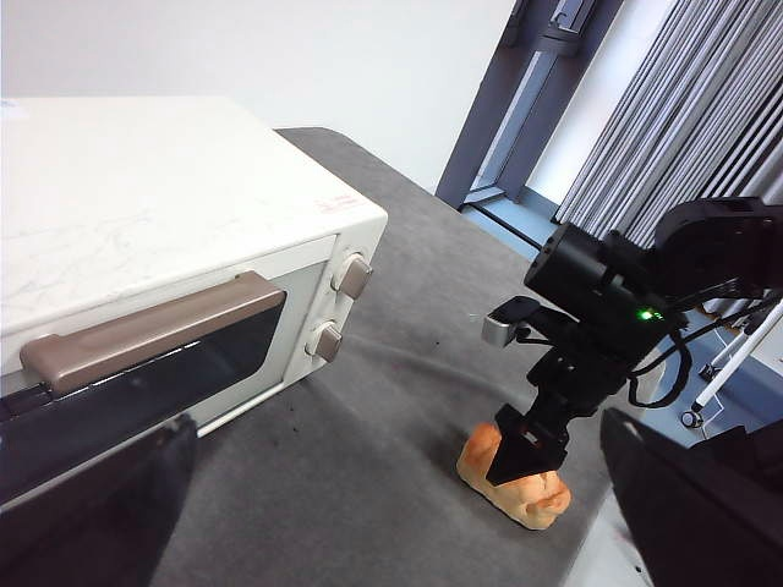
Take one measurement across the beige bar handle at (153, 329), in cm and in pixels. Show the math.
True span ≈ 13.1 cm
Endpoints: (37, 372), (273, 285)
Apparent span = √((273 - 37)² + (372 - 285)²) = 252 px
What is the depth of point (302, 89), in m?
1.022
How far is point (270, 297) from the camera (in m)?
0.332
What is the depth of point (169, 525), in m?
0.111
